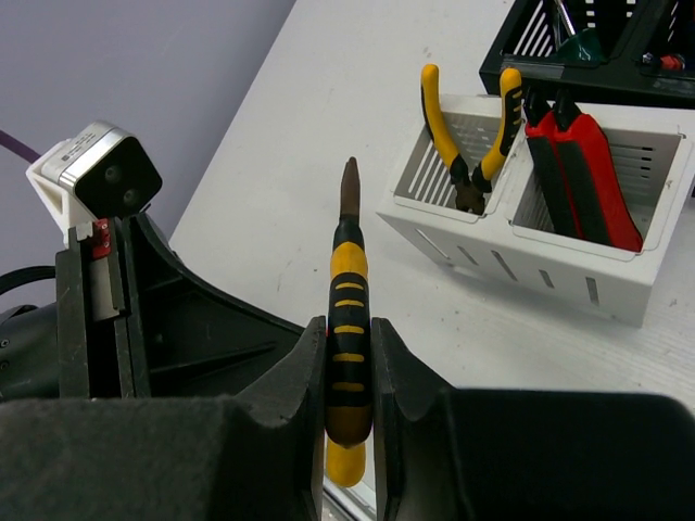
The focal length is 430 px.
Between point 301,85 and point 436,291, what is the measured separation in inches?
15.25

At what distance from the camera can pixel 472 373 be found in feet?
1.250

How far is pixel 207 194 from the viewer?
2.184 ft

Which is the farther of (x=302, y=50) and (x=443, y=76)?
(x=302, y=50)

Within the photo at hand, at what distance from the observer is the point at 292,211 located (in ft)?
1.832

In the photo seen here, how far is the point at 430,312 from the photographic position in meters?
0.419

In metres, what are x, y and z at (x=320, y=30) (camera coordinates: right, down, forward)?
(-0.048, -0.352, 0.641)

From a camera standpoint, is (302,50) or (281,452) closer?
(281,452)

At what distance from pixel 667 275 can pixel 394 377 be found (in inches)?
13.14

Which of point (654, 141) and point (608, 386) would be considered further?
point (608, 386)

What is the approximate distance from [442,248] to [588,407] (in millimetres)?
319

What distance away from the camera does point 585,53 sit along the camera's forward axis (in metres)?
0.316

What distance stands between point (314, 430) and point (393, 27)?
0.596 meters

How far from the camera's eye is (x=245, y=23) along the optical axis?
681 mm

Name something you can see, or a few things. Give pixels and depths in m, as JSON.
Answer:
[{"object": "white slotted box", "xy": [510, 266], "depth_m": 0.312}, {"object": "table", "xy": [327, 98], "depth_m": 0.589}]

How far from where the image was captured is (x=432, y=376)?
0.093 metres

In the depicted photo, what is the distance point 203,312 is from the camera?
17.5cm

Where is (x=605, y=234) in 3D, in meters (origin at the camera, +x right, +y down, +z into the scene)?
(0.165, -0.019, 0.277)
